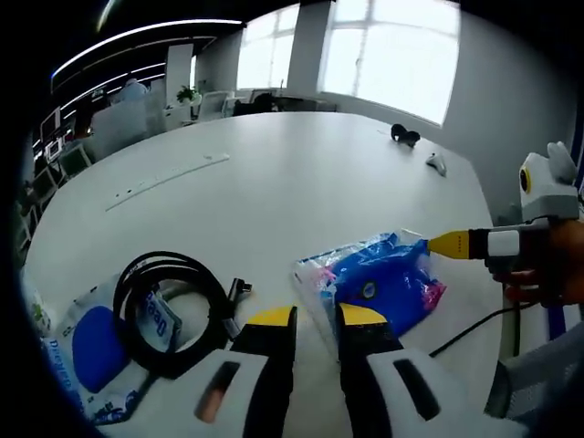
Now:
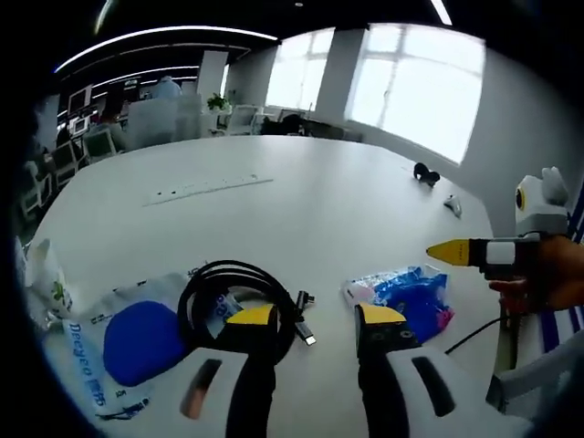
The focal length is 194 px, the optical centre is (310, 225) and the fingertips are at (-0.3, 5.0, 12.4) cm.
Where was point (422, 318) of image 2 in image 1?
[401, 302]
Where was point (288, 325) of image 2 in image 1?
[216, 322]
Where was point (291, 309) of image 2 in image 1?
[221, 303]
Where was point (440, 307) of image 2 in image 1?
[425, 283]
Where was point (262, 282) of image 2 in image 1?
[190, 272]
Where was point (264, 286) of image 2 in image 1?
[194, 278]
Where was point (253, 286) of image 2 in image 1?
[184, 278]
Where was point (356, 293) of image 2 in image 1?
[306, 276]
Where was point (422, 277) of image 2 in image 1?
[398, 246]
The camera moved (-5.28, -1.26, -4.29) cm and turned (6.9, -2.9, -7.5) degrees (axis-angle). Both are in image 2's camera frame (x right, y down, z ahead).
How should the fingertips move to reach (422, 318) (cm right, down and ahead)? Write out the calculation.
Same point in image 1: (401, 302)
Lens distortion: too large to triangulate
Depth ~ 18.0 cm
Right of the camera ~ 13.0 cm
Down from the camera ~ 10.9 cm
Offset = (right, down, depth) - fingertips = (13.0, 10.9, 18.0) - (-0.3, 5.0, 12.4) = (13.3, 5.9, 5.6) cm
Would the fingertips close on that exact spot? no
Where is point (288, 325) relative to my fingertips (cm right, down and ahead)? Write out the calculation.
Same point in image 1: (216, 322)
Lens distortion: too large to triangulate
Depth ~ 15.6 cm
Right of the camera ~ -1.9 cm
Down from the camera ~ 8.9 cm
Offset = (right, down, depth) - fingertips = (-1.9, 8.9, 15.6) - (-0.3, 5.0, 12.4) = (-1.6, 3.9, 3.2) cm
Would the fingertips close on that exact spot? no
